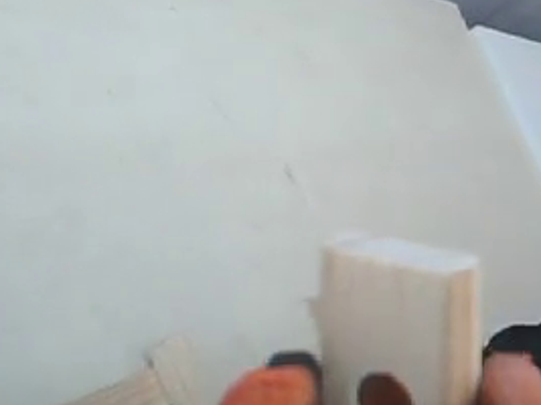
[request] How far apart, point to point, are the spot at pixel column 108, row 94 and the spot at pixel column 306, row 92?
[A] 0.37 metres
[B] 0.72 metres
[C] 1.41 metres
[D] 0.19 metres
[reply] [D] 0.19 metres
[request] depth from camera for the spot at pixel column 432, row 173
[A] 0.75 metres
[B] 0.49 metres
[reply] [A] 0.75 metres
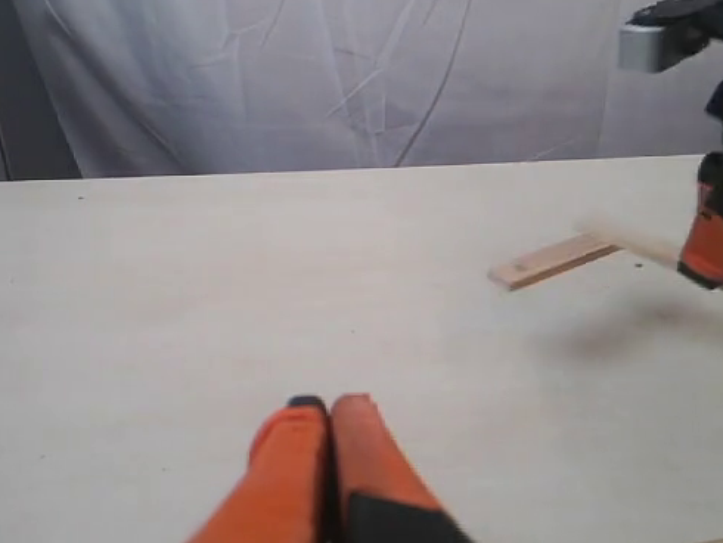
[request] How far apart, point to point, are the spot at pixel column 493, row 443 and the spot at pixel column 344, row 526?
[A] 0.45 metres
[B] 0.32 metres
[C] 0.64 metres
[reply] [B] 0.32 metres
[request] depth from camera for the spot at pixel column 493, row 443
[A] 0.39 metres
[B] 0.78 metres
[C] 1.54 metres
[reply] [A] 0.39 metres
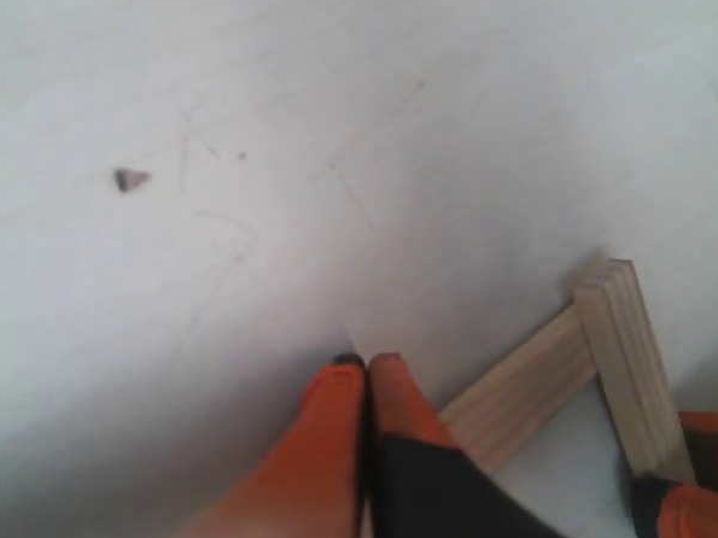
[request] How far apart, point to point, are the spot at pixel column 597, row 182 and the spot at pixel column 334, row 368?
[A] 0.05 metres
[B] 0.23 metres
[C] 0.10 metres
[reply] [C] 0.10 metres
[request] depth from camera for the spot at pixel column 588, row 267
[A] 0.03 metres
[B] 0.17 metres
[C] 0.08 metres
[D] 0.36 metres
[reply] [B] 0.17 metres
